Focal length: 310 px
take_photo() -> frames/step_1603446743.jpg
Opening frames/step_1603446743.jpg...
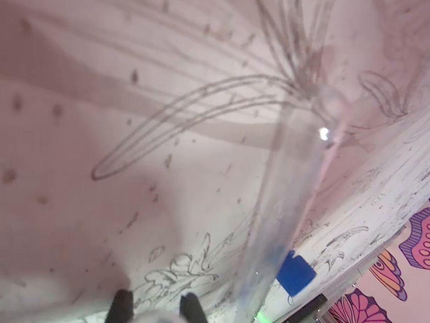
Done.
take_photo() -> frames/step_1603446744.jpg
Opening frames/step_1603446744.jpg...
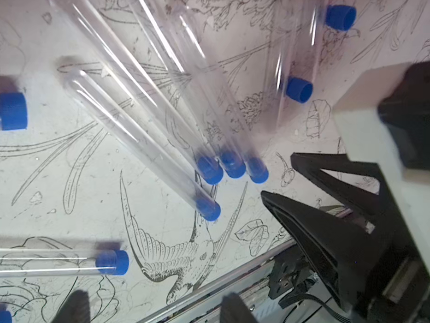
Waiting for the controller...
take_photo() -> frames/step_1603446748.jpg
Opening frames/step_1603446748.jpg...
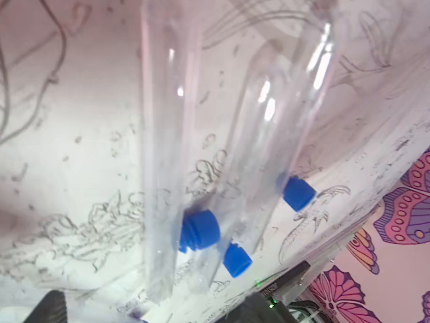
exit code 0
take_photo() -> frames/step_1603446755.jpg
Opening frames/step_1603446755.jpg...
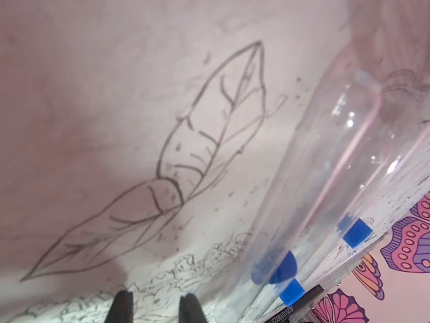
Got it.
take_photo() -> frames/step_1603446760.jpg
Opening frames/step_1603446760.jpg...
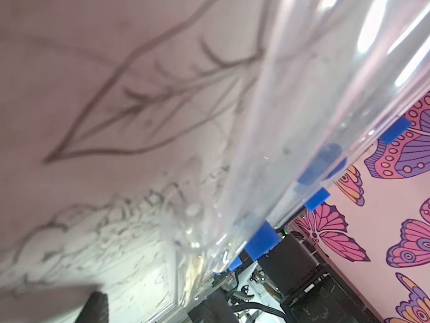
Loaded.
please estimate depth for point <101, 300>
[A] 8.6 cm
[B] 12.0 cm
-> A
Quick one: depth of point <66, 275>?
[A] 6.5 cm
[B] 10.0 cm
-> A
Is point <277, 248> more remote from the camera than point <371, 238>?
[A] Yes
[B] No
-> B
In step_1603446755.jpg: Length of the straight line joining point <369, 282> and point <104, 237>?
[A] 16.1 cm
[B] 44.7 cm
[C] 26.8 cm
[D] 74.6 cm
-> D
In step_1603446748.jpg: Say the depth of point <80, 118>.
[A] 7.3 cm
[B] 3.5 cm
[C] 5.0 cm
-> A
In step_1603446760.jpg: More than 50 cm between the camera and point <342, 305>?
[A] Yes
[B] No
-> B
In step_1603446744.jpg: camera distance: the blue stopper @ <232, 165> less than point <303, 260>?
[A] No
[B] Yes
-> B
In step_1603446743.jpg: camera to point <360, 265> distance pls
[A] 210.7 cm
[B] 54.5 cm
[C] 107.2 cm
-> B
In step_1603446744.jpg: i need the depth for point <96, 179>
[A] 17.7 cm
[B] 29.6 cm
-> A
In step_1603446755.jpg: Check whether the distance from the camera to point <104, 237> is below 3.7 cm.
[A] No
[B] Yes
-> A
